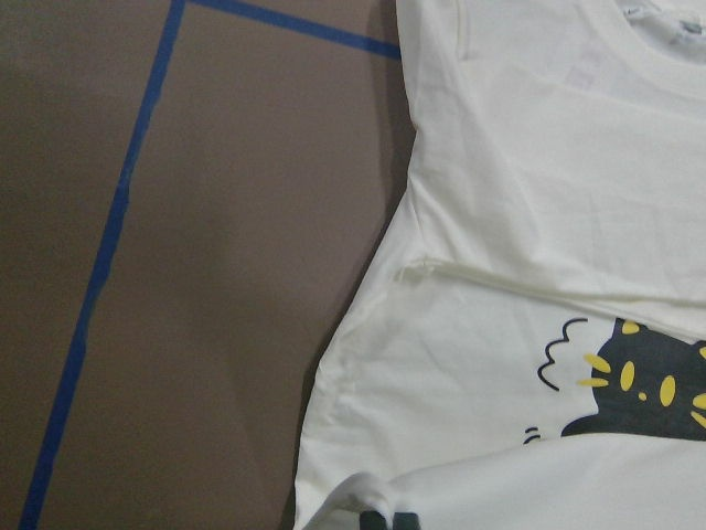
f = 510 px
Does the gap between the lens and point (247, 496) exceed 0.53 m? No
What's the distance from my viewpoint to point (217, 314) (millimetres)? Estimated at 321 mm.
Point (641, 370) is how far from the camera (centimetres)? Around 34.4 cm.
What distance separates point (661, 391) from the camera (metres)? It's 0.344 m away.
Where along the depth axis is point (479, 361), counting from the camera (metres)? 0.336 m, roughly.
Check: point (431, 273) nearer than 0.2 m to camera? No
